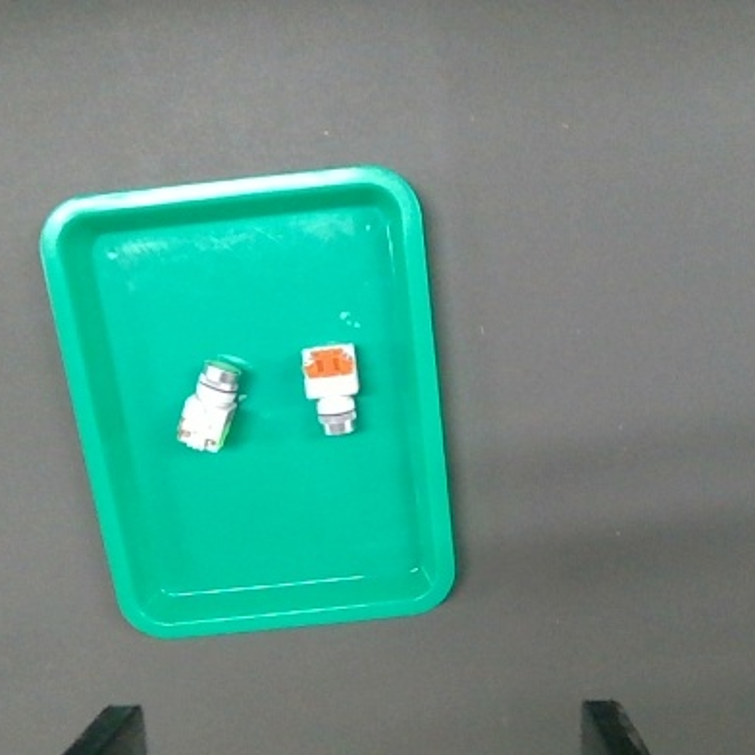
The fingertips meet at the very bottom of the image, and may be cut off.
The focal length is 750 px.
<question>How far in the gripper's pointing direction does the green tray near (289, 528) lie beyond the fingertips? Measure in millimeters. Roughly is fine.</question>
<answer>429</answer>
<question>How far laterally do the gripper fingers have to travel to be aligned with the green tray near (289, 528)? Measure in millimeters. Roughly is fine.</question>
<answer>left: 89</answer>
